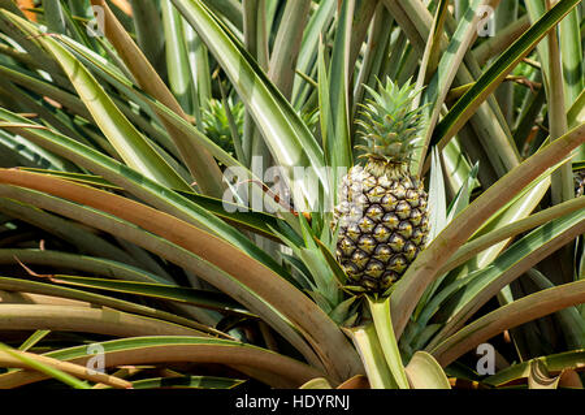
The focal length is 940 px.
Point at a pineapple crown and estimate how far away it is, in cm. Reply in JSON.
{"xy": [390, 124], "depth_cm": 118.9}
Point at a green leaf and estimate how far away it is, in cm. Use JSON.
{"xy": [388, 338], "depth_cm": 105.4}
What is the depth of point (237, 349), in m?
1.126
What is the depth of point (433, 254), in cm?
106.2
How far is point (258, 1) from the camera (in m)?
1.345
